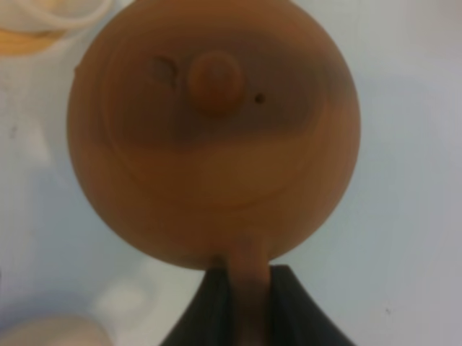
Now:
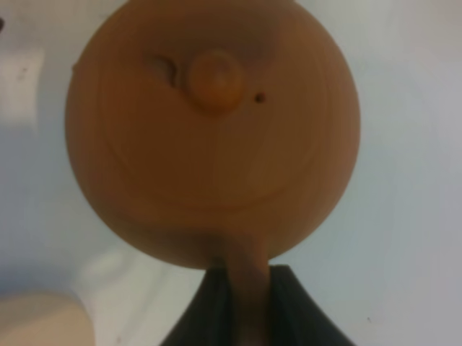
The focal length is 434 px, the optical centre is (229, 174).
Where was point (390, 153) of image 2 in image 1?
[377, 147]
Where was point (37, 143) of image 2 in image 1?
[34, 186]
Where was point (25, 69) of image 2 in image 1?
[12, 127]
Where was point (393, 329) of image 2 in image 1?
[411, 317]
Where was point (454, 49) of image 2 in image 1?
[421, 38]
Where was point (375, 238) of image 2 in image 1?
[377, 230]
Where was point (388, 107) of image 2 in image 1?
[367, 104]
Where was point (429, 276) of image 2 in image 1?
[438, 259]
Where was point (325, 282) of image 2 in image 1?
[337, 279]
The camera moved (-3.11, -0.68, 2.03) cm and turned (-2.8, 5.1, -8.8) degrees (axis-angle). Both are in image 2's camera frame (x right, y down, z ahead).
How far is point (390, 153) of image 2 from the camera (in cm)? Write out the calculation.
Match in image 1: (377, 147)
Lens distortion: small
With the camera's turn undone = (377, 147) rotated by (2.8, -5.1, 8.8) degrees = (339, 146)
Shift in x = 339 - 390 = -51 px
Pixels from centre = 339 - 229 = 110 px
Depth = (focal length × move right - pixels from centre × move ahead) / shift = (434 × (-3.11) - 110 × 2.03) / (-51) = (-1349.74 - 223.3) / (-51) = -1573.04 / (-51) = 30.8 cm
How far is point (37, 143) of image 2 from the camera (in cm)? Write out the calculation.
Match in image 1: (34, 186)
Lens distortion: small
With the camera's turn undone = (34, 186) rotated by (2.8, -5.1, 8.8) degrees = (-13, 130)
Shift in x = -13 - 37 = -50 px
Pixels from centre = -13 - 229 = -242 px
Depth = (focal length × move right - pixels from centre × move ahead) / shift = (434 × (-3.11) - (-242) × 2.03) / (-50) = (-1349.74 - (-491.26)) / (-50) = -858.48 / (-50) = 17.2 cm
